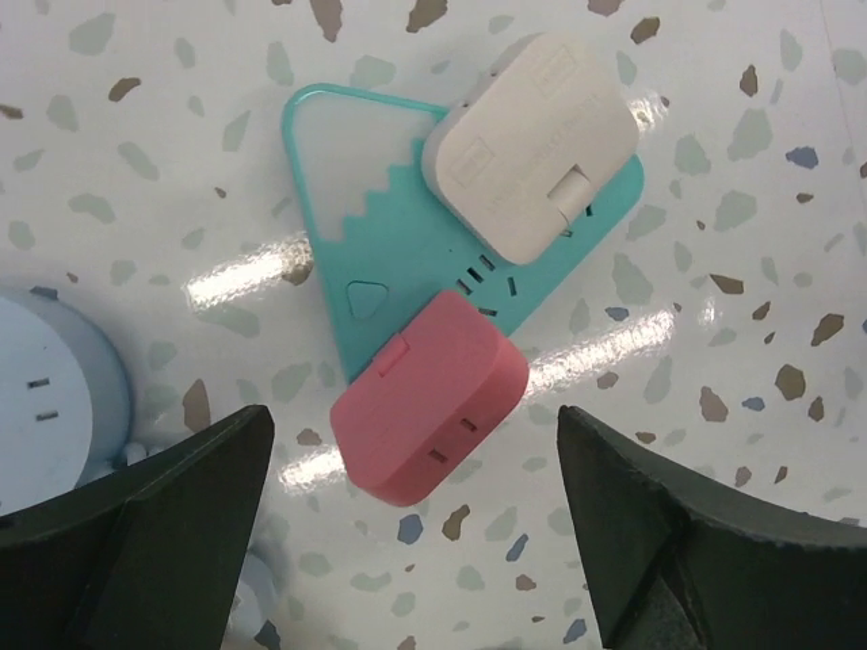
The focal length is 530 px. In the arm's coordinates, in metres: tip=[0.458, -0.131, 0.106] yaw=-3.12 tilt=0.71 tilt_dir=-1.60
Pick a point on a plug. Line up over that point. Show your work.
Plug: at (447, 379)
Spot straight below the gripper: (413, 407)
Gap right in the picture ≈ 0.010 m
Gap up in the picture ≈ 0.008 m
Picture right, in the arm's axes = (cos(yaw), sin(yaw)) = (cos(-3.12), sin(-3.12)) = (-1.000, -0.022)
Picture up, in the arm's axes = (-sin(yaw), cos(yaw)) = (0.022, -1.000)
Move = gap right * picture right + gap up * picture up = 0.010 * (-1.000, -0.022) + 0.008 * (0.022, -1.000) = (-0.010, -0.008) m
Target = tip + move = (0.458, -0.131) + (-0.010, -0.008) = (0.448, -0.139) m
Length of the move = sqrt((-0.010)^2 + (-0.008)^2) = 0.013 m
Already lined up (within 0.02 m)? 0.013 < 0.02, so yes
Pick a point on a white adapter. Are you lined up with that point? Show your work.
White adapter: at (524, 152)
Spot straight below the gripper: (413, 407)
Gap right in the picture ≈ 0.036 m
Gap up in the picture ≈ 0.077 m
Picture right, in the arm's axes = (cos(yaw), sin(yaw)) = (cos(-3.12), sin(-3.12)) = (-1.000, -0.022)
Picture up, in the arm's axes = (-sin(yaw), cos(yaw)) = (0.022, -1.000)
Move = gap right * picture right + gap up * picture up = 0.036 * (-1.000, -0.022) + 0.077 * (0.022, -1.000) = (-0.034, -0.078) m
Target = tip + move = (0.458, -0.131) + (-0.034, -0.078) = (0.424, -0.209) m
Length of the move = sqrt((-0.034)^2 + (-0.078)^2) = 0.085 m
Lined up (within 0.02 m)? 0.085 >= 0.02, so no
